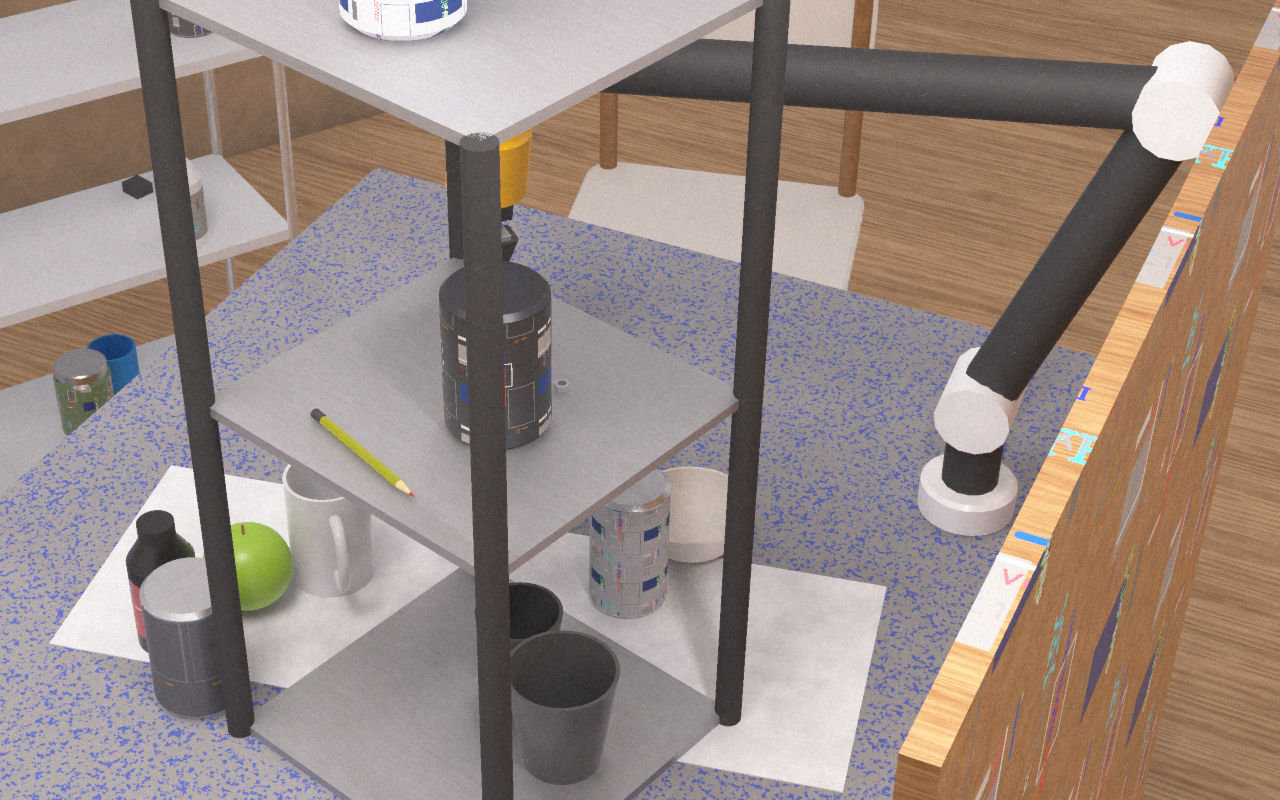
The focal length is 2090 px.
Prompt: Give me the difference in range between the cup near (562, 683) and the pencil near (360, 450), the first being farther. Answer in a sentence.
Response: It's 0.7 feet deeper.

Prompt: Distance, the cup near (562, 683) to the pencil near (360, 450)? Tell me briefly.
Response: Approximately 1.0 feet.

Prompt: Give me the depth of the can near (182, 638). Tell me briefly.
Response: Close to 5.2 feet.

